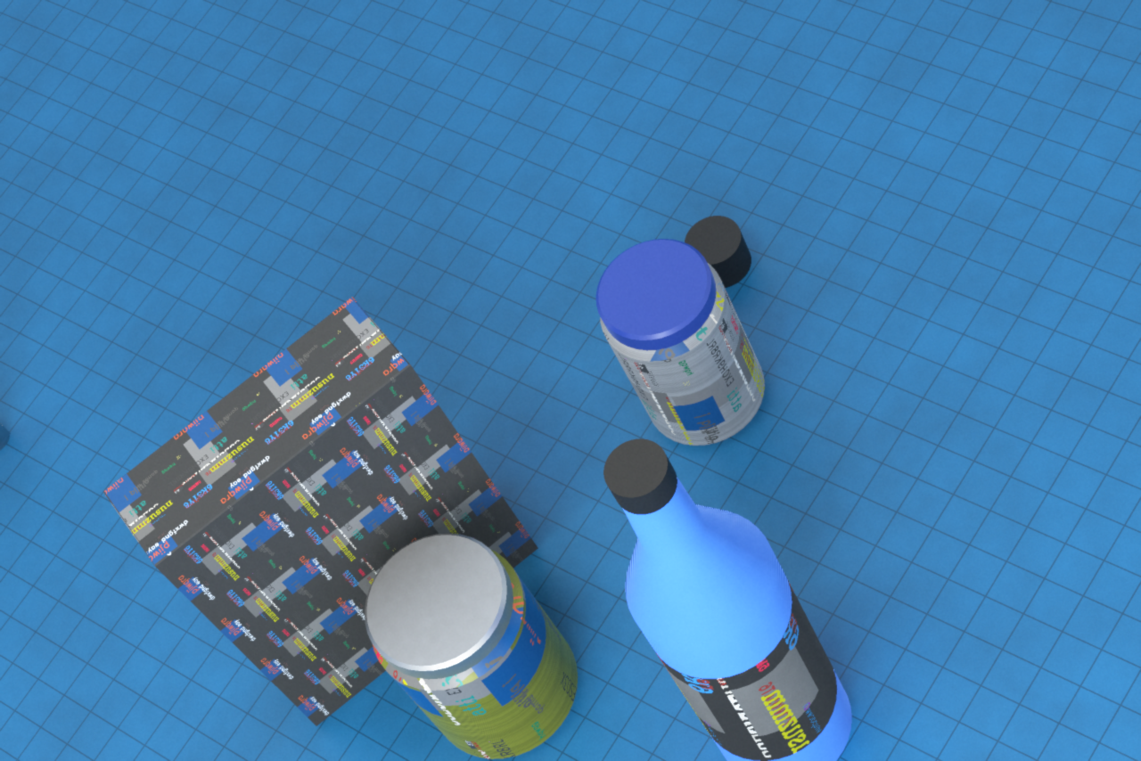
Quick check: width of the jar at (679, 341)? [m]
Around 0.07 m across.
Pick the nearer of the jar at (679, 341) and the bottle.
The nearer one is the bottle.
